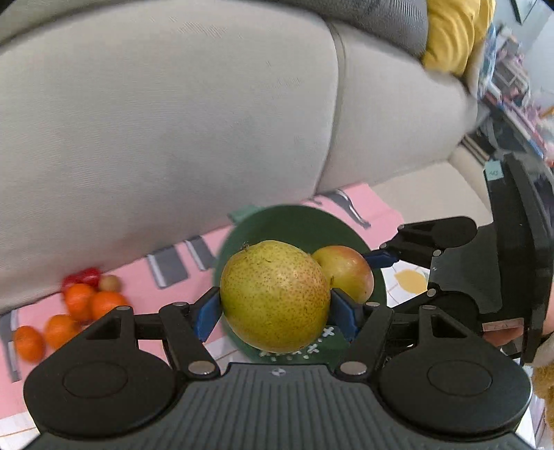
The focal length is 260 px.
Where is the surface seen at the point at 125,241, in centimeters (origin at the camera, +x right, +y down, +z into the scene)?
(-16.1, 1.0, 23.1)

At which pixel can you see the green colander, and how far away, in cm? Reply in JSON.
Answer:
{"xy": [294, 225], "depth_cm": 28.0}

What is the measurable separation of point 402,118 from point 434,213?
0.228 m

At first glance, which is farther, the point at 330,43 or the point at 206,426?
the point at 330,43

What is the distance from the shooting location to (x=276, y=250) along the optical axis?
12.3 cm

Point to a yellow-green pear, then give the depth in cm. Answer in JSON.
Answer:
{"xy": [275, 294], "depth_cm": 11.1}

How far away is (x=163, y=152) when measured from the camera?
0.207 m

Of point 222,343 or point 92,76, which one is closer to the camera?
point 92,76

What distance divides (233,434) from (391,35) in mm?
483

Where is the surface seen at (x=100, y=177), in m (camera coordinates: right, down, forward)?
(-0.156, -0.047, 0.180)

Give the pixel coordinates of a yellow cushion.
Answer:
(453, 31)

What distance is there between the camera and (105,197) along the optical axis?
192 millimetres

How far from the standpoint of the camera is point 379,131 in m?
0.386

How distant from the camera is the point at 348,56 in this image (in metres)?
0.271

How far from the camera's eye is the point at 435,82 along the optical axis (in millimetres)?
413

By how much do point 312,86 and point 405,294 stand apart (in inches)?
12.19

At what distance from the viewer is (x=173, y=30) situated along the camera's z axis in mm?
150

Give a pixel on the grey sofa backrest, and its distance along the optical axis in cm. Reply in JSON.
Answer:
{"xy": [172, 121], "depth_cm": 19.7}

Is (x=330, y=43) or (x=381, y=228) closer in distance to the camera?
(x=330, y=43)

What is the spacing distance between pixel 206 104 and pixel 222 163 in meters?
0.066

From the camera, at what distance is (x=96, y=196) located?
0.185 m
